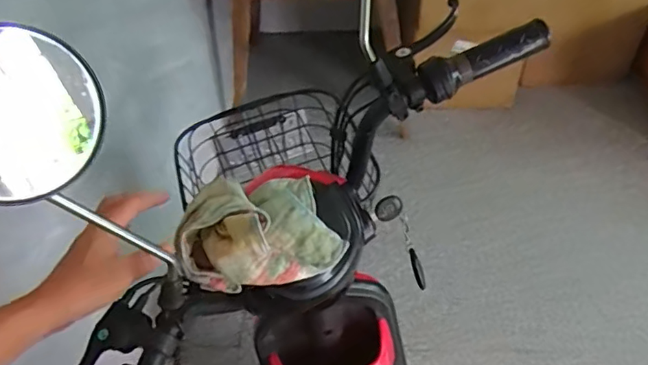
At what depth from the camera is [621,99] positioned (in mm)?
2094

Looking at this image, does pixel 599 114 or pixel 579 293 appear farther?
pixel 599 114

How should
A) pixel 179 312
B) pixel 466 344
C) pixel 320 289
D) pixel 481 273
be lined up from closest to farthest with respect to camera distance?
pixel 179 312, pixel 320 289, pixel 466 344, pixel 481 273

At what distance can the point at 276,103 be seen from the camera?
1047mm

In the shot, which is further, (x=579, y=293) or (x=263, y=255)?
(x=579, y=293)

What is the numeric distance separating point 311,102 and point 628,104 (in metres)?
1.544

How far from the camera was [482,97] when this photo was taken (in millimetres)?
2129

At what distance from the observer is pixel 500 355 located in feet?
4.794

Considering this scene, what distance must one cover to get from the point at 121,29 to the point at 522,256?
1.278m

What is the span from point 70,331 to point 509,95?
1816 millimetres

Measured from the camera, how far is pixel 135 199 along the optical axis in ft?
1.831

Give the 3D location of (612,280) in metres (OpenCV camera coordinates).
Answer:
(0.854, 0.289, 1.628)

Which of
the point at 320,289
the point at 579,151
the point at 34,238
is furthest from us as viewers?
the point at 579,151

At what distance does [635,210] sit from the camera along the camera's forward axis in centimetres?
182.3

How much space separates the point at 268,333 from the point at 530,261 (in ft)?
3.519

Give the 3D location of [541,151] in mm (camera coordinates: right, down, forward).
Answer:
(789, -111, 1991)

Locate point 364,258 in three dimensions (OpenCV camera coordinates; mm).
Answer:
(123, 231, 1659)

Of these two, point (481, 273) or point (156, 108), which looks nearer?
point (156, 108)

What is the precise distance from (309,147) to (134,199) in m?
0.621

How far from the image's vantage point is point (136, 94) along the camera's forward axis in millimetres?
1277

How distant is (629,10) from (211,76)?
4.764ft

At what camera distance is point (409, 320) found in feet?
5.007

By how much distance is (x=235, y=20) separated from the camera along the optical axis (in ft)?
5.982
